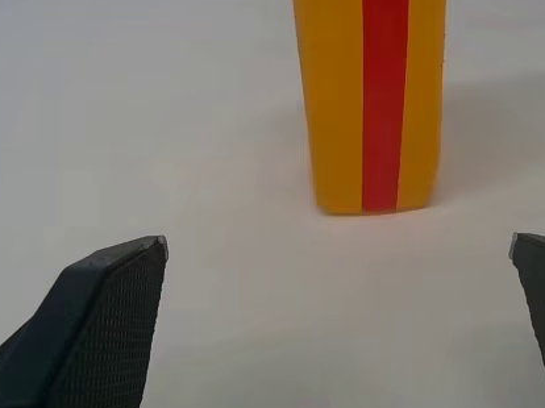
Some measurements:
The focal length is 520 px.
the surface at (x=421, y=171) z distance from camera: 0.16m
estimated depth of the surface at (x=36, y=316): 0.07m
range to the surface at (x=108, y=258): 0.09m
3D dist the surface at (x=108, y=258) to the surface at (x=421, y=171): 0.11m
